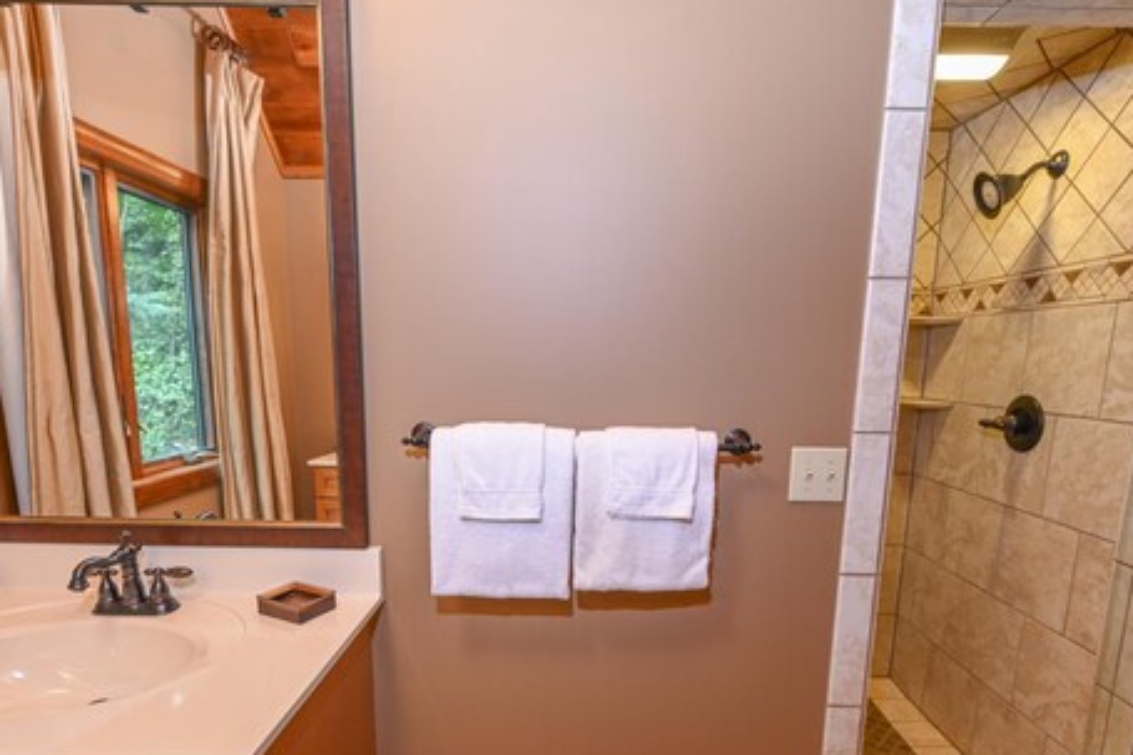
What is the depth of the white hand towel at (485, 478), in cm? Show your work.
Opposite edges: (438, 431), (545, 431)
Actual size ≈ 19.8 cm
Size in pixels = 545 - 438 = 107 px
Focal length ≈ 660 px
Depth = focal length · actual size / size in pixels = 660 · 19.8 / 107 = 122.1 cm
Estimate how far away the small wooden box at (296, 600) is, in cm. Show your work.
Opposite edges: (260, 594), (332, 610)
Actual size ≈ 13.6 cm
Size in pixels = √((332 - 260)² + (610 - 594)²) = 74 px
Depth = focal length · actual size / size in pixels = 660 · 13.6 / 74 = 121.3 cm
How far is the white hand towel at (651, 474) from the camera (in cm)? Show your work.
Opposite edges: (606, 477), (698, 477)
Actual size ≈ 17.1 cm
Size in pixels = 698 - 606 = 92 px
Depth = focal length · actual size / size in pixels = 660 · 17.1 / 92 = 122.7 cm
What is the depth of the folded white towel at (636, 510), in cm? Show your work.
Opposite edges: (645, 427), (645, 594)
Actual size ≈ 31.8 cm
Size in pixels = 594 - 427 = 167 px
Depth = focal length · actual size / size in pixels = 660 · 31.8 / 167 = 125.7 cm
